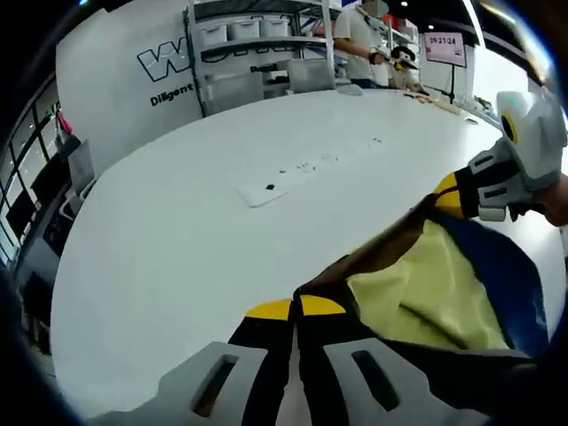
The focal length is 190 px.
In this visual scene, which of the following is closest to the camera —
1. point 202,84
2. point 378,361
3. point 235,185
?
point 378,361

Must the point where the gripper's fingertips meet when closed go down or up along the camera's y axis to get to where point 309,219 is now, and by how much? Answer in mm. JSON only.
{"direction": "up", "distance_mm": 44}

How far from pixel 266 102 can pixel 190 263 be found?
69.0cm

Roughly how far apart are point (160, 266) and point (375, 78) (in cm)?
140.7

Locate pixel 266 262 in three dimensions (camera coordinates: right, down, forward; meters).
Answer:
(-0.018, 0.041, 0.151)

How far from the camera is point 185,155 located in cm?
34.5

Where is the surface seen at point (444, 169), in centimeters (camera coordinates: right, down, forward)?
(25.8, -7.1, 22.8)

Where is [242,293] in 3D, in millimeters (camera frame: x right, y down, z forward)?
(-35, 62, 132)

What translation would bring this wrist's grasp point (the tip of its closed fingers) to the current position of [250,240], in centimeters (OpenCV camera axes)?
(-3.2, -2.5, 4.5)

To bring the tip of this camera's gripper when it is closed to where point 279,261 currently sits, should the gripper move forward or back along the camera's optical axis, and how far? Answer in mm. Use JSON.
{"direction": "forward", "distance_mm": 26}

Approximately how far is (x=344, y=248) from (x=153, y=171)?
0.395 m

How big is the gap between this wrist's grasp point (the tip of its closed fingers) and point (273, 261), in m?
0.031

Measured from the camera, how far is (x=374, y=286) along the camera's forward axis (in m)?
0.109

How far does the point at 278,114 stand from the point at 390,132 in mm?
305

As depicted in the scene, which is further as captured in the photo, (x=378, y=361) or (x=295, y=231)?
(x=295, y=231)

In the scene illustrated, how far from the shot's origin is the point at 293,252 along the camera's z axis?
0.511 feet

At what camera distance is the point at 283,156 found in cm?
27.8

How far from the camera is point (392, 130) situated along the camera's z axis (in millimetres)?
349

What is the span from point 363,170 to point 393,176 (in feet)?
0.141

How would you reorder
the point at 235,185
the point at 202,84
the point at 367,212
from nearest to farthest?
the point at 367,212
the point at 235,185
the point at 202,84

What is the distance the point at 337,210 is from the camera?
18.6 cm

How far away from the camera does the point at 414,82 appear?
112.3 cm

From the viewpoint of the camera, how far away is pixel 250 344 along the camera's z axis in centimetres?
6.2

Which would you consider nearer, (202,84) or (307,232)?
(307,232)

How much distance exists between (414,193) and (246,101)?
166.1 cm

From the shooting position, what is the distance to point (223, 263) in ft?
0.504
